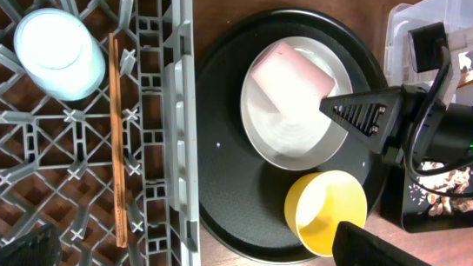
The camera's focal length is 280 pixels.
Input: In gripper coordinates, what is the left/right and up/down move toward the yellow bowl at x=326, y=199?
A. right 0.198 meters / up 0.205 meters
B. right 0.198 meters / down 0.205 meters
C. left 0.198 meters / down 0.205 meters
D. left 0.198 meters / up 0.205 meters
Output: B.
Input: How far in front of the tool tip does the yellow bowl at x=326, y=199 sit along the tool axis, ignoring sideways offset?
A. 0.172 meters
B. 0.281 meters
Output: B.
